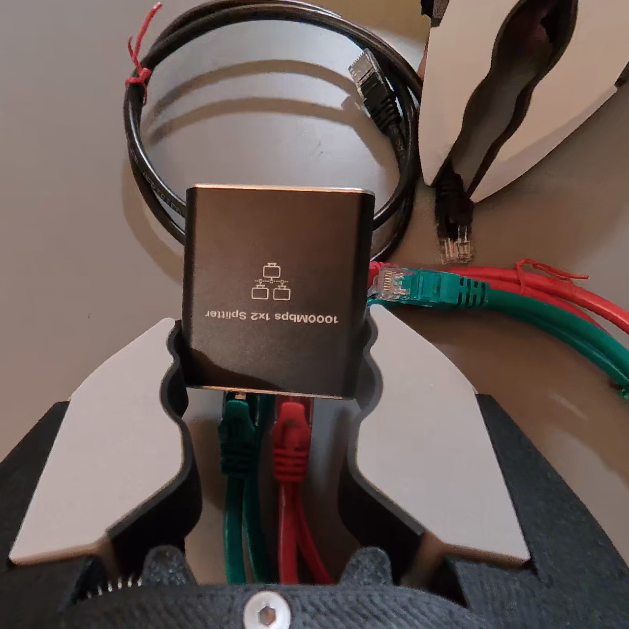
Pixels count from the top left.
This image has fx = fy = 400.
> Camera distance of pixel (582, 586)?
About 2.3 in.
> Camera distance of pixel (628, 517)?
About 6.0 in.
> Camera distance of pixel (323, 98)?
About 8.4 in.
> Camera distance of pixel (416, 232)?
About 7.4 in.
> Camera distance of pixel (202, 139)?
About 7.8 in.
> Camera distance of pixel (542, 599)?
About 2.2 in.
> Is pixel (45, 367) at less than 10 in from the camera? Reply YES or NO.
YES
